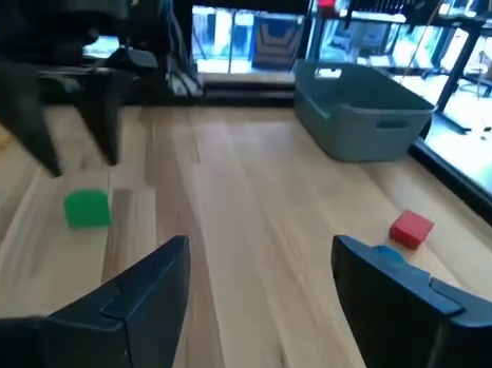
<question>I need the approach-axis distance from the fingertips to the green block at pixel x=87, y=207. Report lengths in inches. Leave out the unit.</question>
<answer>7.4</answer>
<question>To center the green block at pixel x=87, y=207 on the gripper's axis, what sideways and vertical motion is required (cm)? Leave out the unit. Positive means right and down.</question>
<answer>-14.2, 6.7</answer>
